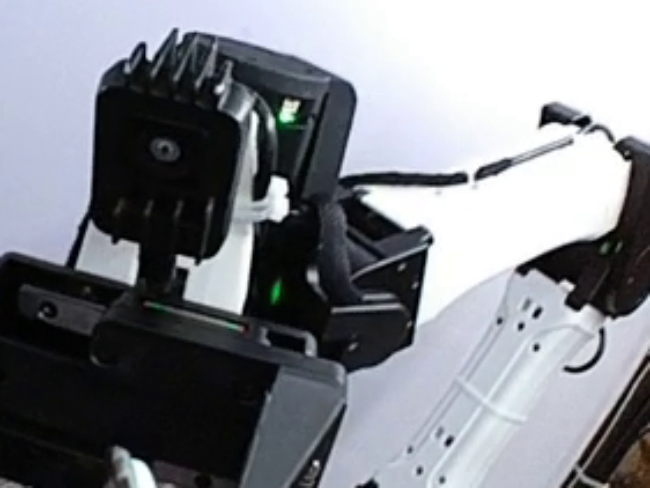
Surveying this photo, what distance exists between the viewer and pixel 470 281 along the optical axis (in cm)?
39.6

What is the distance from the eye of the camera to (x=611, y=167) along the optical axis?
0.45 meters

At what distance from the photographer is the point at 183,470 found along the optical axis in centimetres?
23.2

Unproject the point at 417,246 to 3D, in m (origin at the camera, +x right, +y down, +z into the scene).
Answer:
(0.041, 0.001, 0.350)

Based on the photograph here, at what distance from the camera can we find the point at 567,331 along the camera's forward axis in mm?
506

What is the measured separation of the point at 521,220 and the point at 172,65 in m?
0.27

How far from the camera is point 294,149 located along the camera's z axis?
0.920ft

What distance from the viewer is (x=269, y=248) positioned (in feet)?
1.05

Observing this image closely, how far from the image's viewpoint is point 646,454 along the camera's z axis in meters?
3.49

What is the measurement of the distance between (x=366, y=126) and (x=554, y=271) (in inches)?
10.38

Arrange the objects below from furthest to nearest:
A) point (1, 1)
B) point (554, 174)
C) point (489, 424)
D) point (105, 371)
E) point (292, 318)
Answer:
point (1, 1) > point (489, 424) > point (554, 174) > point (292, 318) > point (105, 371)

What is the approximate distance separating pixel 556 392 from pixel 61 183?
1.752 ft

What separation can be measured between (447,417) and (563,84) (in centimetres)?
34.1

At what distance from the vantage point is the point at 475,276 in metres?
0.40

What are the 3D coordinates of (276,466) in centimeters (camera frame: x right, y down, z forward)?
(-1.0, 5.4, 18.8)

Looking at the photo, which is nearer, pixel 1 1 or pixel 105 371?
pixel 105 371

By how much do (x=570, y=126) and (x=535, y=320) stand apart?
0.419ft

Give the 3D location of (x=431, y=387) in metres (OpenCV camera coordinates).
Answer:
(0.106, 0.139, 0.767)

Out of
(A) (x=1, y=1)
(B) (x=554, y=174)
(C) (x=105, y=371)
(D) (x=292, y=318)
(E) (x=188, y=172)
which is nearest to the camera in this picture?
(E) (x=188, y=172)

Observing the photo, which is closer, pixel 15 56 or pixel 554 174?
pixel 554 174

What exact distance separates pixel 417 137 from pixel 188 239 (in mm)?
538

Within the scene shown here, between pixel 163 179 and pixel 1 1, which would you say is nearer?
pixel 163 179

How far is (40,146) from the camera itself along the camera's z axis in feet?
2.32
